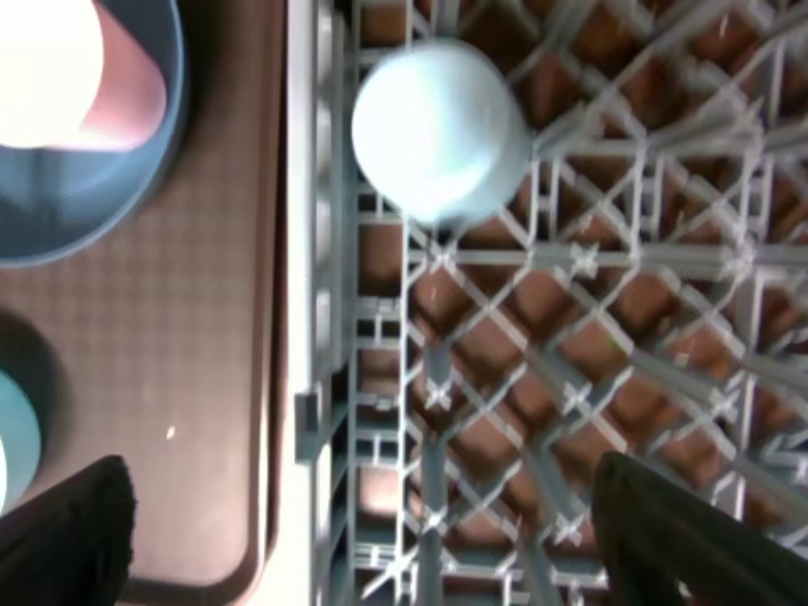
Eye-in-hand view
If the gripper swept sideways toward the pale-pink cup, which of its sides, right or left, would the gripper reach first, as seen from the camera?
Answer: Right
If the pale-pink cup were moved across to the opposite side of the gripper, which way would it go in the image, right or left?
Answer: Right
